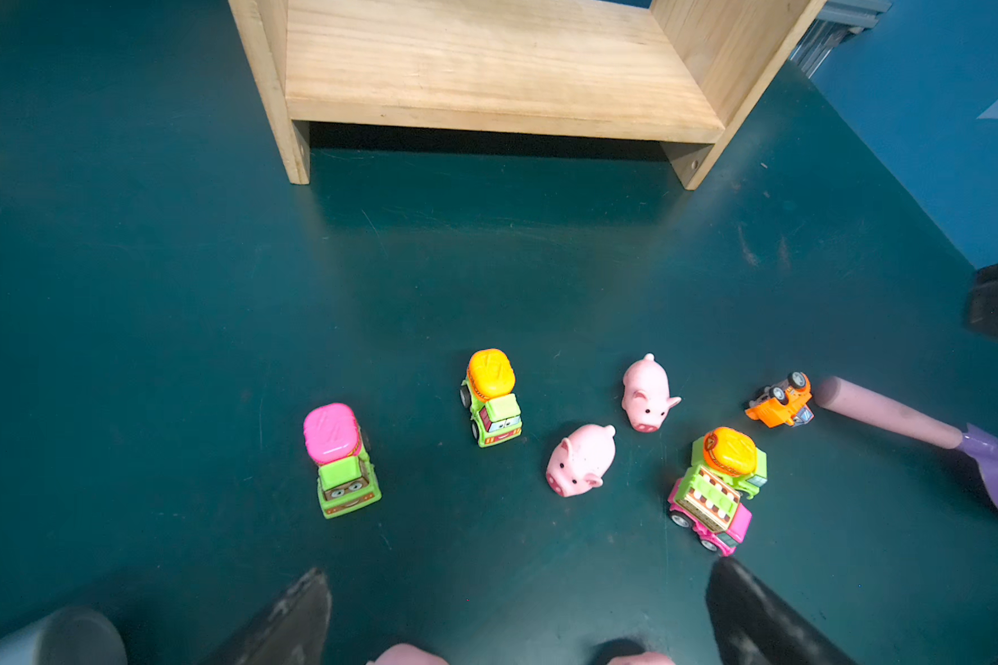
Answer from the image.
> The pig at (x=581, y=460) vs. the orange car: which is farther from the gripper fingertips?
orange car
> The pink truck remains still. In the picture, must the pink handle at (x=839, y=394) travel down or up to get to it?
down
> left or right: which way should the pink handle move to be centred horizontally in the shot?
left
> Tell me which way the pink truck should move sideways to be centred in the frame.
left
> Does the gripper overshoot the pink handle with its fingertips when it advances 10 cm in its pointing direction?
no
